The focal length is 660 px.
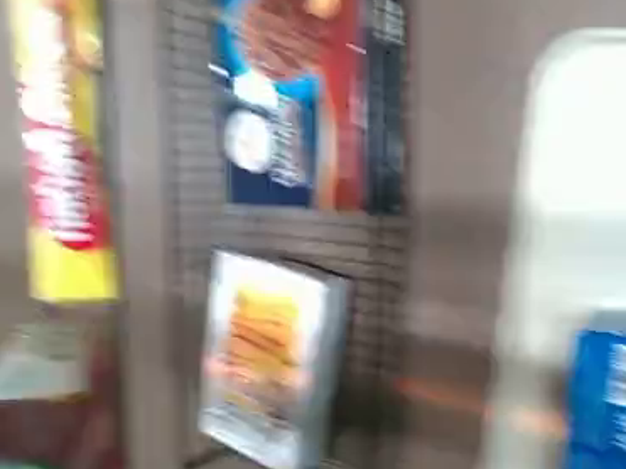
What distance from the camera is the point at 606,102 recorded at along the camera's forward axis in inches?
15.15

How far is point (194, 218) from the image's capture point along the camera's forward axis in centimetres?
58.8

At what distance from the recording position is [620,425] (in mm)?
334

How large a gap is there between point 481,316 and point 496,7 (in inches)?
7.95

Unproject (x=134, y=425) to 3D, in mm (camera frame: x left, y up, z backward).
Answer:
(181, -195, -666)

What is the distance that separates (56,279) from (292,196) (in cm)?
16.5

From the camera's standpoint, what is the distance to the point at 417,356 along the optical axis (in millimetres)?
474

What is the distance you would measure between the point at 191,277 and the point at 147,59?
0.633 ft

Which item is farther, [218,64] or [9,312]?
[9,312]

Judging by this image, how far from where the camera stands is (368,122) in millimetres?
419

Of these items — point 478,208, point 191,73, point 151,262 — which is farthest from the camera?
point 151,262

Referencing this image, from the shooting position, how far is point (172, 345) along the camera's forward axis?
2.040 feet

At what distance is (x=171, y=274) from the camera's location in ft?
2.011

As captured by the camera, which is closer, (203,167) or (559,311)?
(559,311)

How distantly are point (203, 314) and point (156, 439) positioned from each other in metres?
0.155

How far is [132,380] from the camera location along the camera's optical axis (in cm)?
66.0

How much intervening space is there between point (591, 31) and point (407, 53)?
0.123m

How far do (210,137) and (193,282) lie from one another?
5.10 inches

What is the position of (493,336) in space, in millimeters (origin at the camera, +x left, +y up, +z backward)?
(-125, -70, -438)

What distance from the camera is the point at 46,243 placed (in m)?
0.345

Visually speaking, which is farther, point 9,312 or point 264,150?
point 9,312

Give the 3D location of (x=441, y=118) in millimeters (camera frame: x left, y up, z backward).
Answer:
(-88, 78, -448)

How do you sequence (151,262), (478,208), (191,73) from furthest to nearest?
(151,262), (191,73), (478,208)
